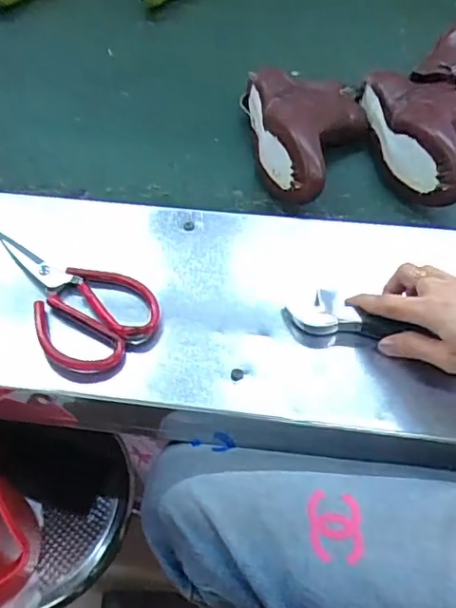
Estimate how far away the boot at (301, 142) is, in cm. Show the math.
Opposite edges: (291, 74), (291, 204)
Actual span: about 15.4 cm
Span in pixels = 204 - 74 = 130 px
Focal length: about 560 px
Distance from the camera = focal length * actual span / span in pixels = 560 * 15.4 / 130 = 66.3 cm
